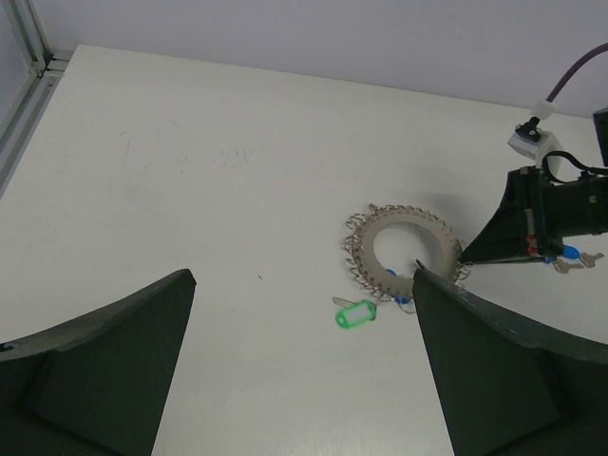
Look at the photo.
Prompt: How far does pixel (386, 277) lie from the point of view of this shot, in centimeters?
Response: Its depth is about 44.7 centimeters.

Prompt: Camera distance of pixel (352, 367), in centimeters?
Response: Its depth is about 38.7 centimeters.

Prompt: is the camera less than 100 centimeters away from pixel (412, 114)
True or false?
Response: True.

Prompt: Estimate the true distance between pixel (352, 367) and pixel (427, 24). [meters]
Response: It comes to 0.574 meters.

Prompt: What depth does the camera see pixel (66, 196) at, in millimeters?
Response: Around 432 millimeters.

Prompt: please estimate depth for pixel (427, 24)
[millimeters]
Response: About 629 millimeters.

